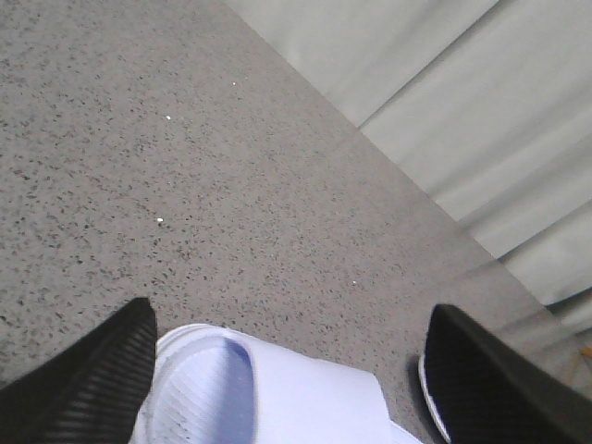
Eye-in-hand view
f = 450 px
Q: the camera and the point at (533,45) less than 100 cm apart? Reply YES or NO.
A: YES
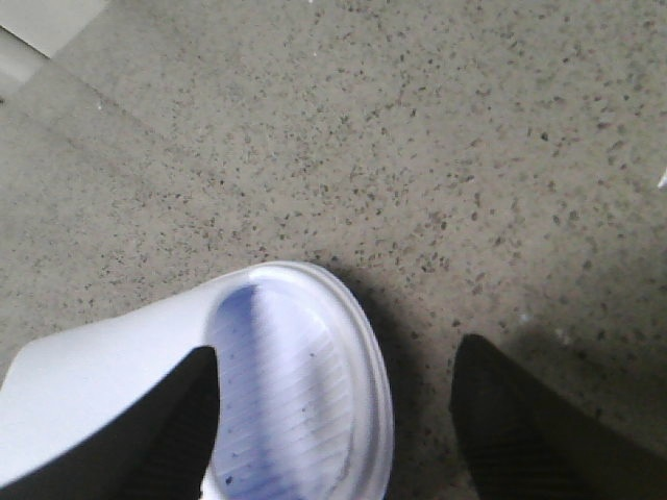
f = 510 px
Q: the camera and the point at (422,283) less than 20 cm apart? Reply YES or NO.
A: YES
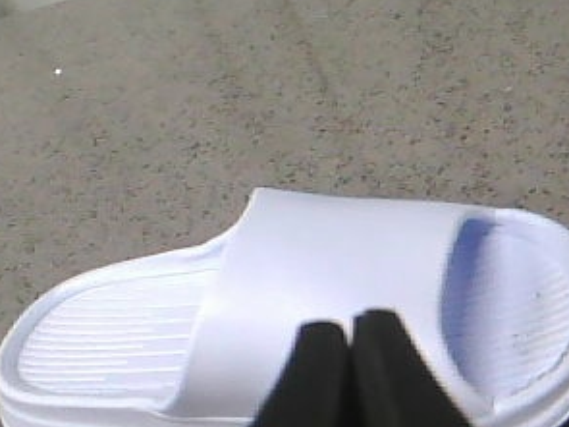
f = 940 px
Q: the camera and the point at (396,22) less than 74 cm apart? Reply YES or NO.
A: YES
